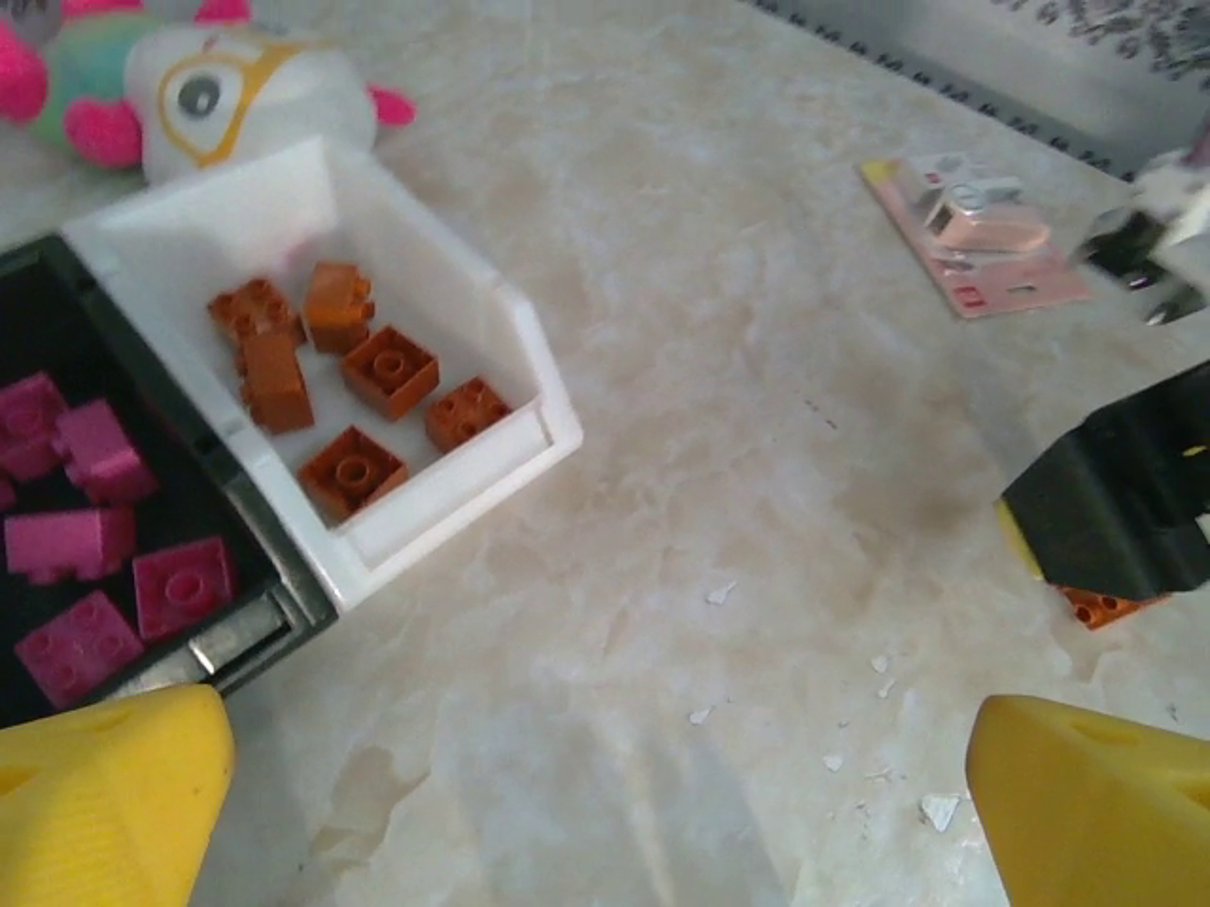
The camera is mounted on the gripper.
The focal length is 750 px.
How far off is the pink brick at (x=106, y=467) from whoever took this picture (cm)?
Around 28.6 centimeters

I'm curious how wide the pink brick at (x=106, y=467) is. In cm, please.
Around 2.5 centimeters

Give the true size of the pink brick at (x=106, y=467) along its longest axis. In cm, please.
Around 4.2 centimeters

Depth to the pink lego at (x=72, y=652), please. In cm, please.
Around 25.8 centimeters

